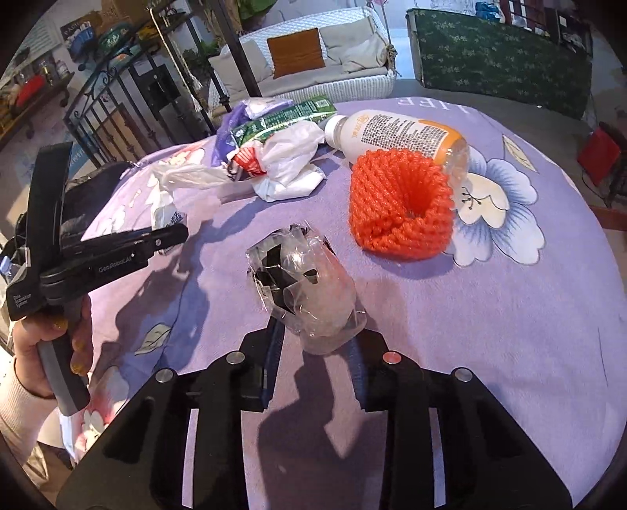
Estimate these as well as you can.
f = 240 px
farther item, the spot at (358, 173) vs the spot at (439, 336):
the spot at (358, 173)
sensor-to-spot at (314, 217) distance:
21 centimetres
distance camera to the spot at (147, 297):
20 centimetres
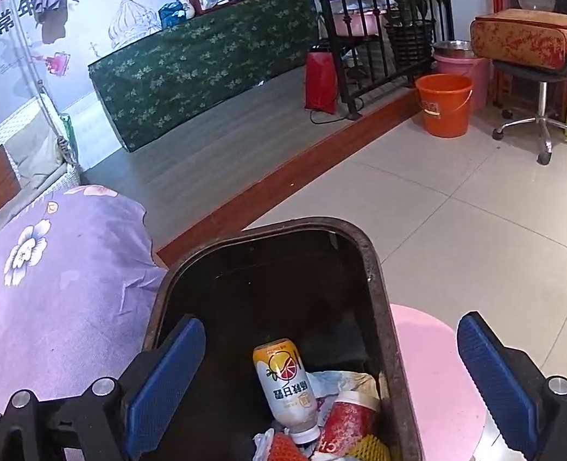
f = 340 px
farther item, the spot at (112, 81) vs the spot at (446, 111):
the spot at (112, 81)
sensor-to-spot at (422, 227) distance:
104 centimetres
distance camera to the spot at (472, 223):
97 centimetres
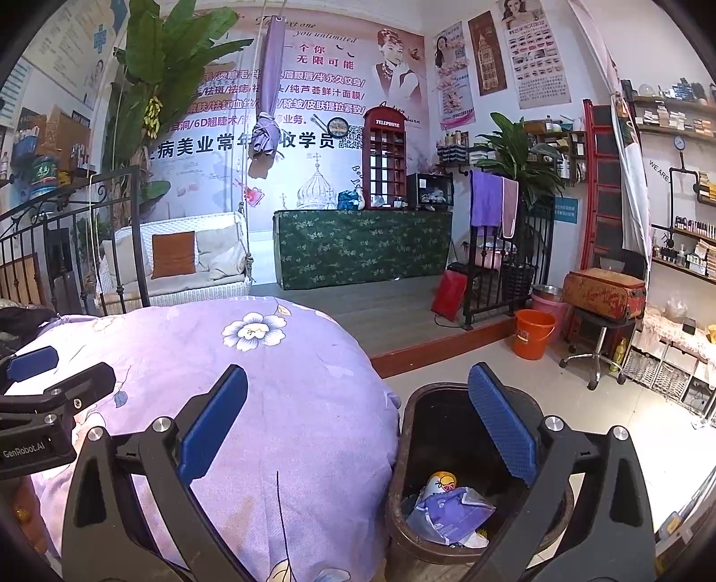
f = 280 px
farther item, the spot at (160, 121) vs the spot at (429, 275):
the spot at (429, 275)
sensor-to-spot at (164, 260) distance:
161 centimetres
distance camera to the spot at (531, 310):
154 centimetres
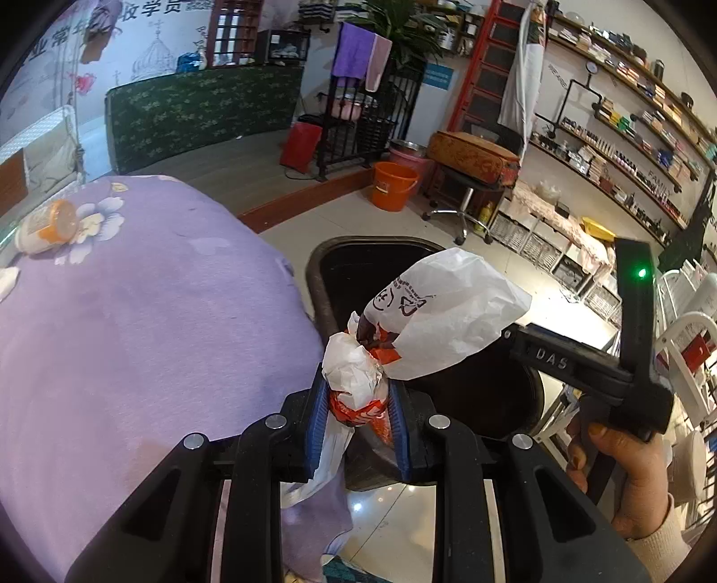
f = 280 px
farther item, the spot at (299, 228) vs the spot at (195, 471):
the spot at (299, 228)
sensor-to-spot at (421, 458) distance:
6 centimetres
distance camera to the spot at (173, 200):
27 centimetres
